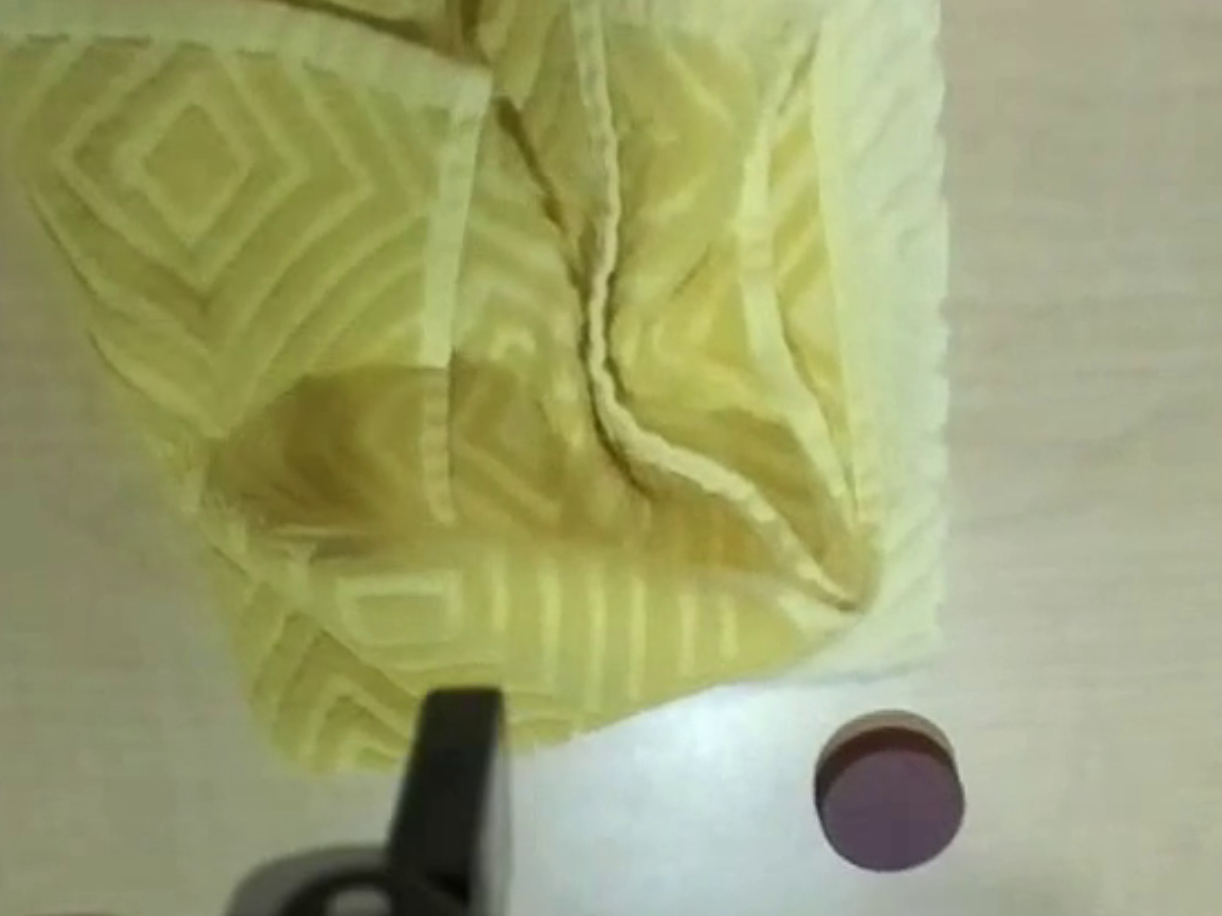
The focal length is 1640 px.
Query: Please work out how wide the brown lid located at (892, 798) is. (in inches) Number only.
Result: 1.6
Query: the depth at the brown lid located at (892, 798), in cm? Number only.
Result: 44.5
